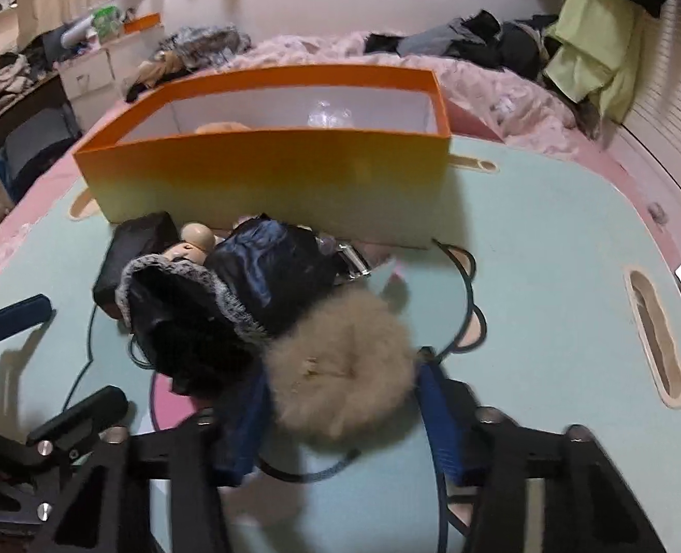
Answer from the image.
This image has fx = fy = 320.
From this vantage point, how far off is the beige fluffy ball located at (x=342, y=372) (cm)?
10
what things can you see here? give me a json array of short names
["fluffy pom-pom", "orange and yellow box", "shiny black items", "small table", "bed", "clothes", "gripper"]
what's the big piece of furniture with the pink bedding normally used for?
sleeping on
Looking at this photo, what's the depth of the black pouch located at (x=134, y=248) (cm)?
14
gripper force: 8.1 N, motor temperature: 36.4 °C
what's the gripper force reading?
the gripper force is 8.1 N.
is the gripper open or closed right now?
open, around the fluffy ball
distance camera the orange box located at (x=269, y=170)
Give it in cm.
14
